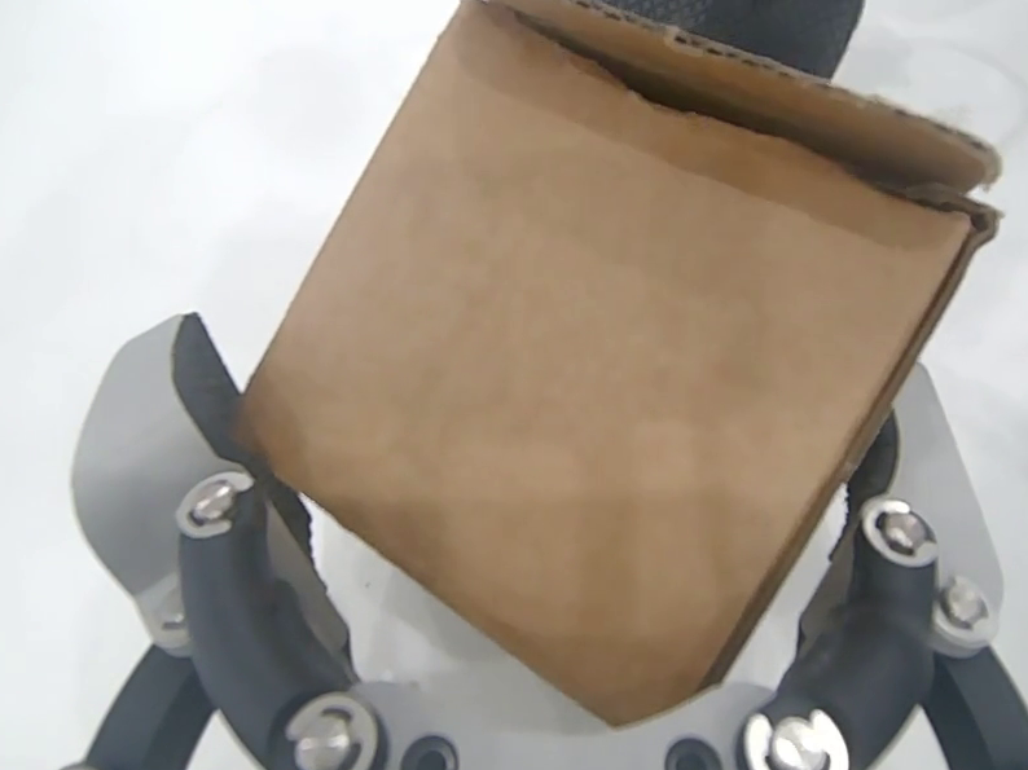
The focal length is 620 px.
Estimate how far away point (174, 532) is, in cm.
7.6
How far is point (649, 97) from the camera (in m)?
0.092
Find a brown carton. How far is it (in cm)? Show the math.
Pixel: (609, 365)
Edge pixels: (338, 219), (831, 494)
Span in the image = sqrt((831 - 338)^2 + (494 - 219)^2) = 565 px
Physical span: about 8.4 cm
Distance = focal length * physical span / span in the image = 620 * 8.4 / 565 = 9.2 cm
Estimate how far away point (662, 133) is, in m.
0.090
